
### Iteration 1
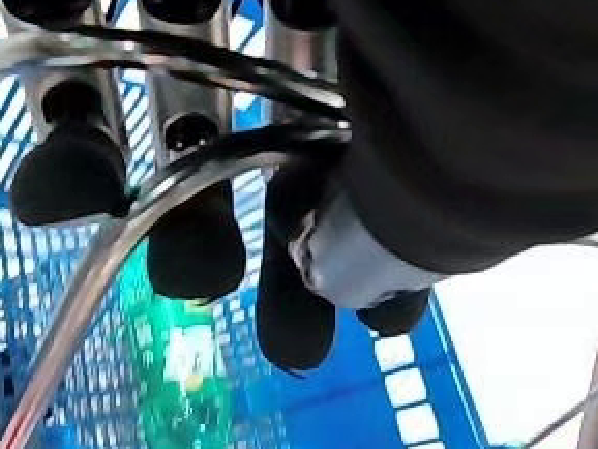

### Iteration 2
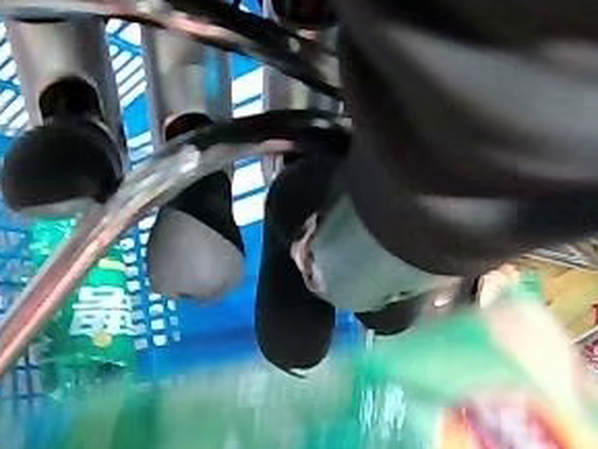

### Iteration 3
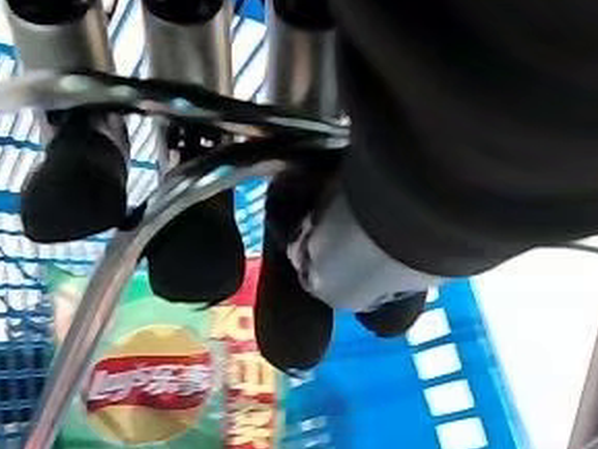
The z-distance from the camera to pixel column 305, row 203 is 4.7 inches.
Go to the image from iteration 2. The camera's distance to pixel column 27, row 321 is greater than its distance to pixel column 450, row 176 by 2.0 inches.
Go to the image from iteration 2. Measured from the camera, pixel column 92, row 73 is 4.8 inches away.
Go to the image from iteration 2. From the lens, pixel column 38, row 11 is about 3.9 inches away.
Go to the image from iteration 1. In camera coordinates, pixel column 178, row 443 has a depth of 13.7 inches.
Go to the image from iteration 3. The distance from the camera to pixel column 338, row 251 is 4.0 inches.
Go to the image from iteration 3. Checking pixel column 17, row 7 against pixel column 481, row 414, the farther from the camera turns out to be pixel column 481, row 414.
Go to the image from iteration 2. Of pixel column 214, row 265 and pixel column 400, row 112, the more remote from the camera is pixel column 214, row 265.
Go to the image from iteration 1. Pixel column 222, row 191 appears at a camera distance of 5.2 inches.
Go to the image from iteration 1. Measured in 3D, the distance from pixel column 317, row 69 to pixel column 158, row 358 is 10.4 inches.
